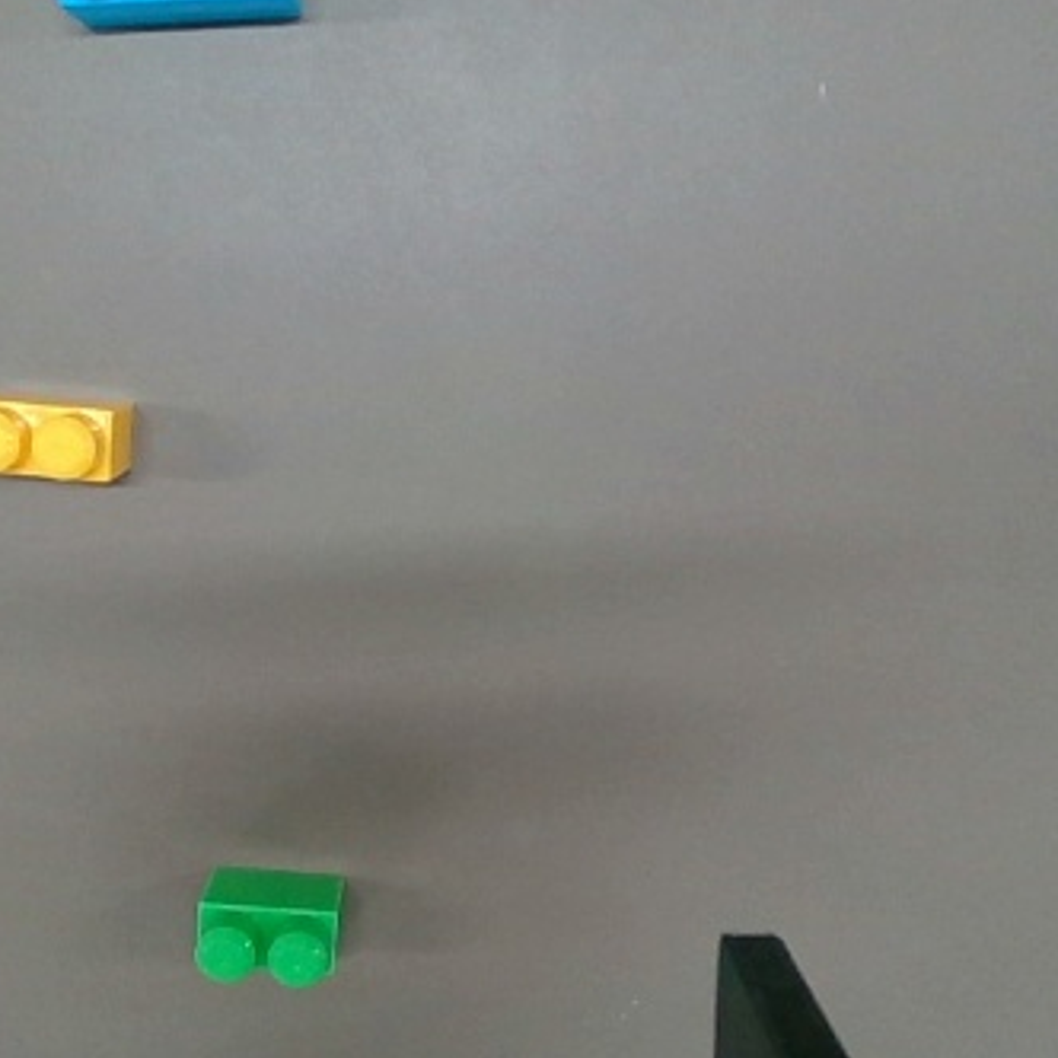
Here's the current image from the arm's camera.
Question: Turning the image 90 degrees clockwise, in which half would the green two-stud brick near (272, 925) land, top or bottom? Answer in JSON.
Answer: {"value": "top"}

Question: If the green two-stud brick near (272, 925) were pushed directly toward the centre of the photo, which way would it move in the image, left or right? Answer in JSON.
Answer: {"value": "right"}

